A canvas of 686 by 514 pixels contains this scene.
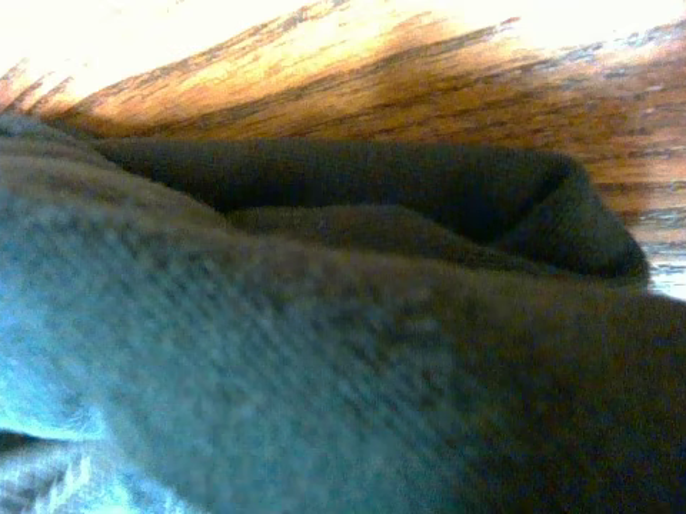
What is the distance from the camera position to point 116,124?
9.7 centimetres

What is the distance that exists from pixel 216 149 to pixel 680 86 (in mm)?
63

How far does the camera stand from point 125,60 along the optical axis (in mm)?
84

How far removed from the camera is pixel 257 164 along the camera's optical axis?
73 mm

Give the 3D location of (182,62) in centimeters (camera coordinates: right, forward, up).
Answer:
(-2.7, 7.8, 3.3)

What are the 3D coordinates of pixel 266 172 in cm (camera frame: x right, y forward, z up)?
(-1.2, 7.2, 1.3)

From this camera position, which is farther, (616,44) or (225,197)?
(225,197)

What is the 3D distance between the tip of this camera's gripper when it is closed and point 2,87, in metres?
0.112

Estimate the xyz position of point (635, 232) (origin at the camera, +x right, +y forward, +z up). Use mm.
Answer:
(37, 58, 3)

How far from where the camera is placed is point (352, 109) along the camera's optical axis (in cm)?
6.8

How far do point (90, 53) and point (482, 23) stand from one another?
0.243 ft

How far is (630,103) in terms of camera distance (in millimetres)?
50

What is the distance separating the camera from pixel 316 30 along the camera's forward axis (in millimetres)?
63

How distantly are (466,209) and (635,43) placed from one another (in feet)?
0.084

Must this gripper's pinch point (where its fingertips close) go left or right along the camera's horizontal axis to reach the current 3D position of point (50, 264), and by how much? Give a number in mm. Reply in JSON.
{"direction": "left", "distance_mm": 38}

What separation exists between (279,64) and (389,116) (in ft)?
0.062

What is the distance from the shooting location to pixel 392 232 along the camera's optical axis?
0.200ft

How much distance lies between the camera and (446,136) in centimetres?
6.3

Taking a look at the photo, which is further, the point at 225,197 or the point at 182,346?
the point at 225,197

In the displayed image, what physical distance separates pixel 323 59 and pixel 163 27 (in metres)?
0.030

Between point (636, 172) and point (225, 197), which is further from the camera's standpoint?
point (225, 197)

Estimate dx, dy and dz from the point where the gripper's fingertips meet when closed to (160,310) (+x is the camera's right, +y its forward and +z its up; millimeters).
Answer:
(-22, -40, 28)

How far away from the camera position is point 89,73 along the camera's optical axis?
91mm
